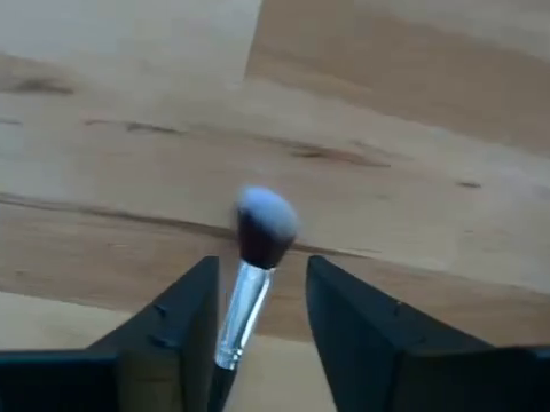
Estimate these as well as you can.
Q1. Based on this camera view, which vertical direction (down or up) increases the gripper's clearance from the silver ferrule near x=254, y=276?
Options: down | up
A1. up

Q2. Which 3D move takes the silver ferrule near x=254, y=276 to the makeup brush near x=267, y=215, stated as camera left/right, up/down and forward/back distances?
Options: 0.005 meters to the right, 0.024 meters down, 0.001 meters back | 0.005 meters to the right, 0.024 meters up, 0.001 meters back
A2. 0.005 meters to the right, 0.024 meters up, 0.001 meters back

